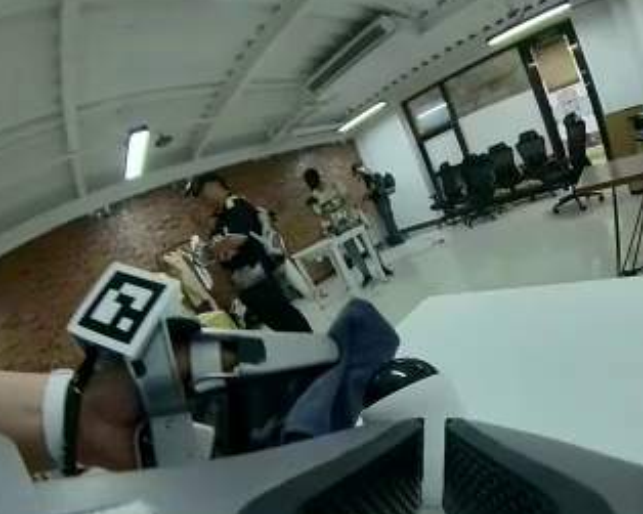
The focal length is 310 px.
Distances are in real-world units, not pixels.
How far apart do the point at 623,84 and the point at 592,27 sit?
0.935 m

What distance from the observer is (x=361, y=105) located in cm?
518.1

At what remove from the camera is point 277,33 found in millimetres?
2512

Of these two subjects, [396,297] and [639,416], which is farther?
[396,297]

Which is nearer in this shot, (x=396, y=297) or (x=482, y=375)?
(x=482, y=375)

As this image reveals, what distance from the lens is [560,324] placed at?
0.287m

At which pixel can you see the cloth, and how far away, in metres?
(347, 353), 0.238 metres

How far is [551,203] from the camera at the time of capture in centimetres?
323.3

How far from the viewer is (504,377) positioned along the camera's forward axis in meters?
0.269

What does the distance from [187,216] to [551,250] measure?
4.580m

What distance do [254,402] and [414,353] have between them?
0.273 meters

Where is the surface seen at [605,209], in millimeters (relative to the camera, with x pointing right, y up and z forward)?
(2764, 530, 2205)

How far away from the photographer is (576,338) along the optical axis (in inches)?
9.78

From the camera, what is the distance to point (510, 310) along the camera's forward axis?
1.258ft

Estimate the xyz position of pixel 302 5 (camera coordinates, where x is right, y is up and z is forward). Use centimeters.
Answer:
(-29.9, 198.5, 220.0)

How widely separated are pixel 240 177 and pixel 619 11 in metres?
5.888

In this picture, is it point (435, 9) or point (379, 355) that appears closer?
point (379, 355)

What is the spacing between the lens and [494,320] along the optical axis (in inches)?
15.19
